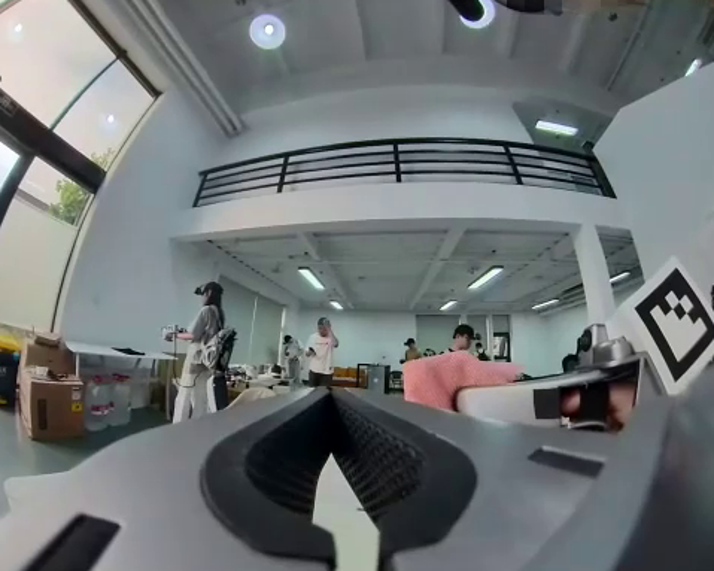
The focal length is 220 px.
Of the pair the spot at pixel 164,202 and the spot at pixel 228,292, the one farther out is the spot at pixel 228,292.
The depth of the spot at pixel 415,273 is 4.59 meters.
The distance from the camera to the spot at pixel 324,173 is 2.83 meters.
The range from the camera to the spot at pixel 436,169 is 2.63 meters.
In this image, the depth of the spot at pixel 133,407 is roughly 1.66 meters.
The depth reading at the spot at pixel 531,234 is 2.87 meters.
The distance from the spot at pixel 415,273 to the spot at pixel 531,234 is 2.24 meters.
